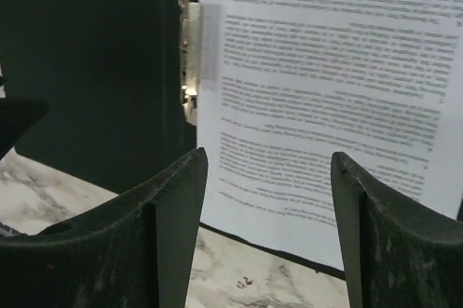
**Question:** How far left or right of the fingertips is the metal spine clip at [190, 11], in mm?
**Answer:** left by 62 mm

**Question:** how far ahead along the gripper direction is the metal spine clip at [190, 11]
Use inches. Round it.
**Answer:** about 6 in

